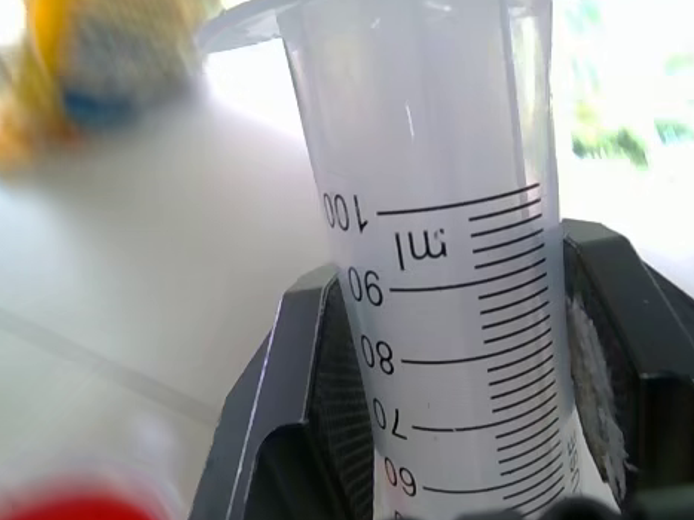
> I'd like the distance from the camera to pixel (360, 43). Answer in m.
0.07 metres
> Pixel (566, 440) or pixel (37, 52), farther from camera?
pixel (37, 52)
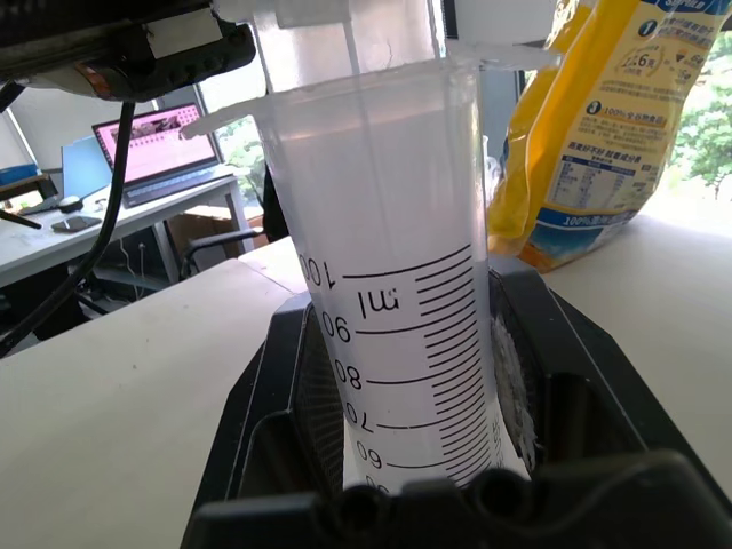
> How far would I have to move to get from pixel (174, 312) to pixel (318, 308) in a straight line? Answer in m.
0.39 metres
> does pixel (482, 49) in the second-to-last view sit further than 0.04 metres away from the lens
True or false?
true
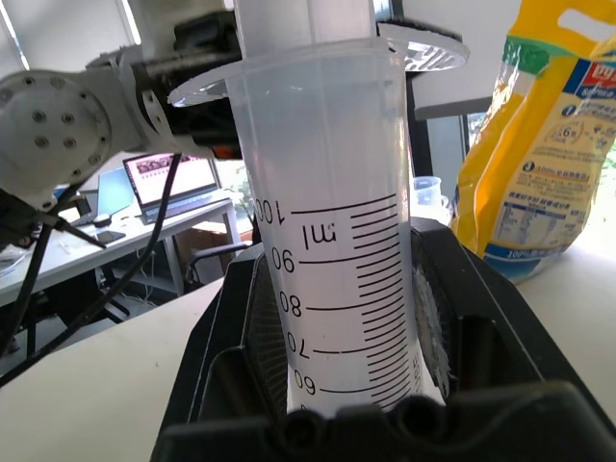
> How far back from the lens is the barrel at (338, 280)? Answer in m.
0.07 metres
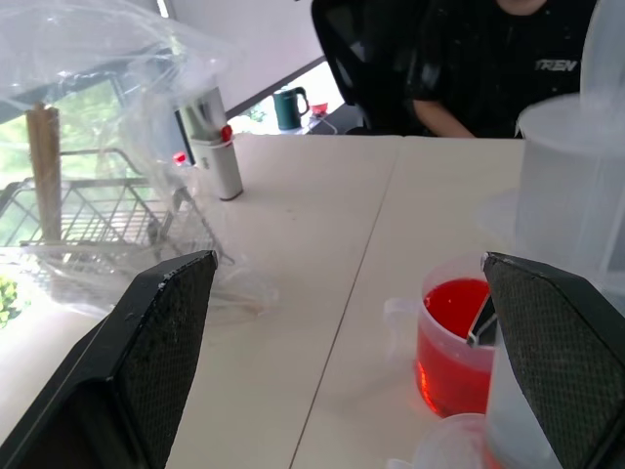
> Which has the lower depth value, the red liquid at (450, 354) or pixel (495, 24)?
the red liquid at (450, 354)
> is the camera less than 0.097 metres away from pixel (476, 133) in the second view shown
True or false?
true
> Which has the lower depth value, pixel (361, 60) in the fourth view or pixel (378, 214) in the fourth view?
pixel (378, 214) in the fourth view
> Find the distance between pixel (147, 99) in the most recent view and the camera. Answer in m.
0.32 metres
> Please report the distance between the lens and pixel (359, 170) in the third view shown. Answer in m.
0.07 metres
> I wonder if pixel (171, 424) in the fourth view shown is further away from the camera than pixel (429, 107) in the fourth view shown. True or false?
false
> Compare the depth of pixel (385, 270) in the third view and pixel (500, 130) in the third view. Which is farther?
pixel (500, 130) in the third view
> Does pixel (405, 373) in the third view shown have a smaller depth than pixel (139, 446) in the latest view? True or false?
false
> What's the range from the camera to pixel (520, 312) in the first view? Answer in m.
0.08 metres
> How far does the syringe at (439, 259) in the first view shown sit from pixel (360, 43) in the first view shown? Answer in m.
0.03 metres
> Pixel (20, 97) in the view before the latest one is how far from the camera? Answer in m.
0.19 metres
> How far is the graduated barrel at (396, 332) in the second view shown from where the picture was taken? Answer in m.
0.07 metres
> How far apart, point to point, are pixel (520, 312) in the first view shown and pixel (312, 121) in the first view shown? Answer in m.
0.04 metres
